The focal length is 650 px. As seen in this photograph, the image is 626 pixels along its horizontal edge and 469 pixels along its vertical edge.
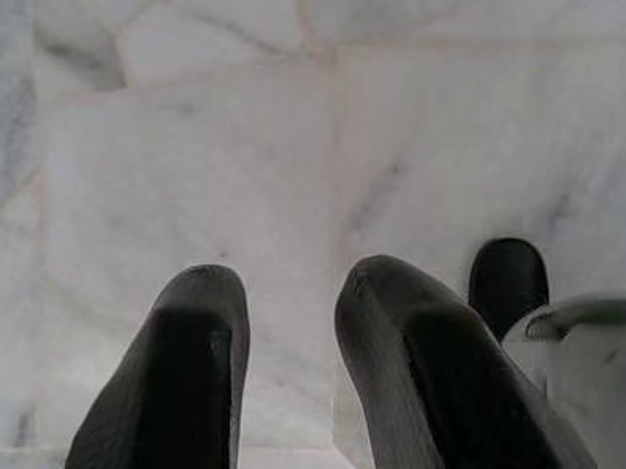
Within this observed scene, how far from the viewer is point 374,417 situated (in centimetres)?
8.4

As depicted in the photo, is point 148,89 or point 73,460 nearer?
point 73,460

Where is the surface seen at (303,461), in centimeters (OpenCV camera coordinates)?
(-1.1, 23.8, 67.6)

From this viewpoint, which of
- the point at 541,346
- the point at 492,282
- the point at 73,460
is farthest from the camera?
the point at 492,282

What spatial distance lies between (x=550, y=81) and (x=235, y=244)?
353 millimetres

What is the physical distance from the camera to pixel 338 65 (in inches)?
26.33

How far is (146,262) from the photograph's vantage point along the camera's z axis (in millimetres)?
687

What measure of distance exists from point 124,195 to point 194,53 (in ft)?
0.557

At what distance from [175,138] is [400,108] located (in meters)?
0.236

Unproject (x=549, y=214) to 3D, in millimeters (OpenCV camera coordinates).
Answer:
(229, -19, 659)

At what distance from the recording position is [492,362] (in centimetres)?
7.0

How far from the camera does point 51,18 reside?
0.690m

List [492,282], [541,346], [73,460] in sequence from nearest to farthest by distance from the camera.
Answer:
[73,460]
[541,346]
[492,282]

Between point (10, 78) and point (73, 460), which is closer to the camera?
point (73, 460)

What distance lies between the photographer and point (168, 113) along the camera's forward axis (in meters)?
0.682

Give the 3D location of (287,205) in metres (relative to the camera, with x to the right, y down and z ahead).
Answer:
(-0.027, -0.030, 0.674)

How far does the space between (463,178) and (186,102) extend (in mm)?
296

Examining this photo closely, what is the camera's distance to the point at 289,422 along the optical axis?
677 millimetres

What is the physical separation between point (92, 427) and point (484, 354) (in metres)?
0.041

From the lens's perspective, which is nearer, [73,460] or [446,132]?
[73,460]

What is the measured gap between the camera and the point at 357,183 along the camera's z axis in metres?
0.669

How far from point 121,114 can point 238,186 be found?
0.497 feet

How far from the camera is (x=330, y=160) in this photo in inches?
26.40
